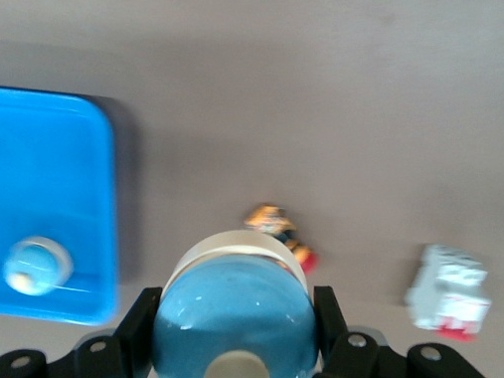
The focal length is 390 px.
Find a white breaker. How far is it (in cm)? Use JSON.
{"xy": [448, 287], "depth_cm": 35.8}
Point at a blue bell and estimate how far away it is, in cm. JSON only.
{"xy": [237, 315], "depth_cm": 11.8}
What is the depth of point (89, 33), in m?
0.367
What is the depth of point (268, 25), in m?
0.351
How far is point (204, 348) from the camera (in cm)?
11.6
